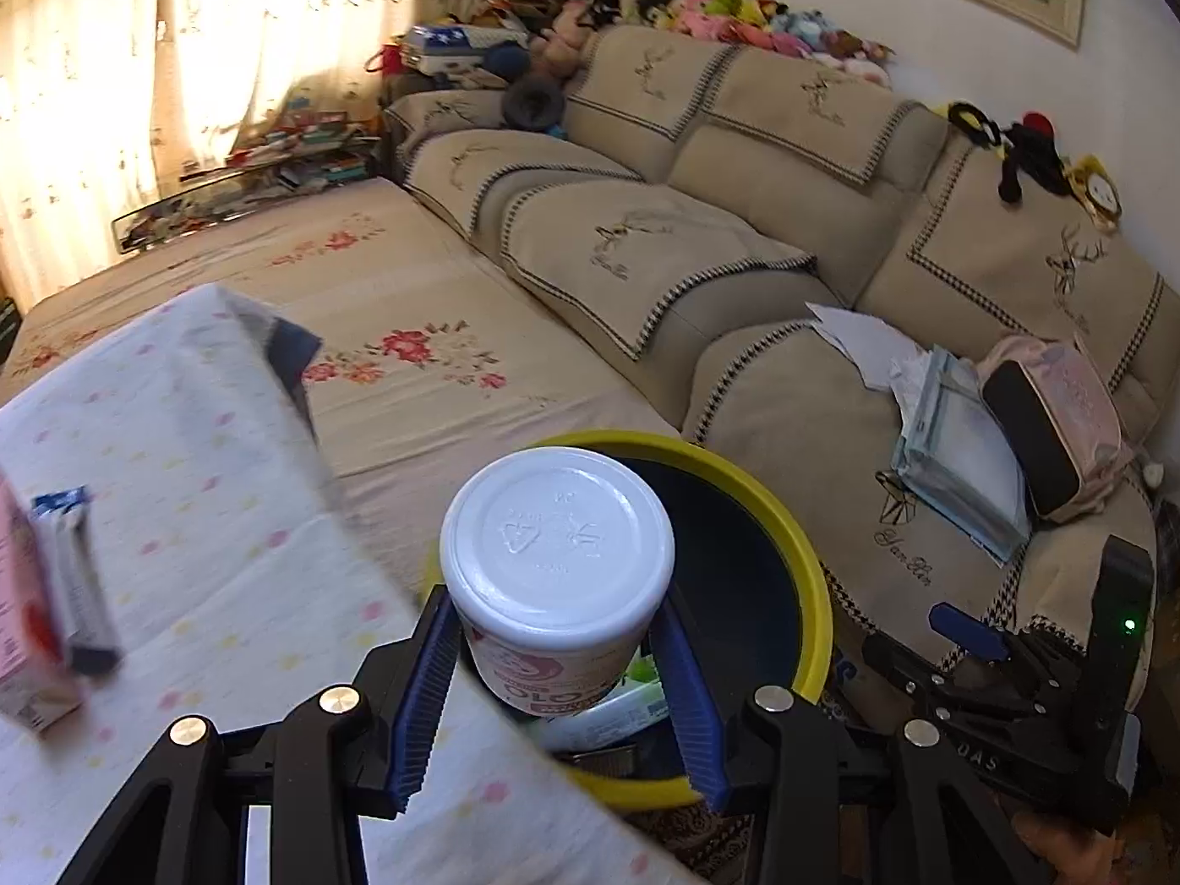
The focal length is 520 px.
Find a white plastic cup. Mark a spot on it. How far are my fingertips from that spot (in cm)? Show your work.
Where the fingertips would meet: pixel (547, 611), depth ≈ 13.1 cm
White plastic cup: pixel (557, 569), depth ≈ 9.4 cm
Forward = object depth - fingertip depth = 9.4 - 13.1 = -3.7 cm
Right of the fingertips ≈ 0.2 cm
Down from the fingertips ≈ -1.8 cm
Total distance = √(forward² + right² + down²) = √((-3.7)² + 0.2² + (-1.8)²) = 4.1 cm
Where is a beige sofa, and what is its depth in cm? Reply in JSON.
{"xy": [765, 255], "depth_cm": 99.8}
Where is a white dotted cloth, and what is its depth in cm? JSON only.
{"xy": [214, 510], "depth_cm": 21.7}
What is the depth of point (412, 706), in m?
0.08
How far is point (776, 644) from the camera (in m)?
0.28
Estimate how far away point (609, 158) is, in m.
1.52
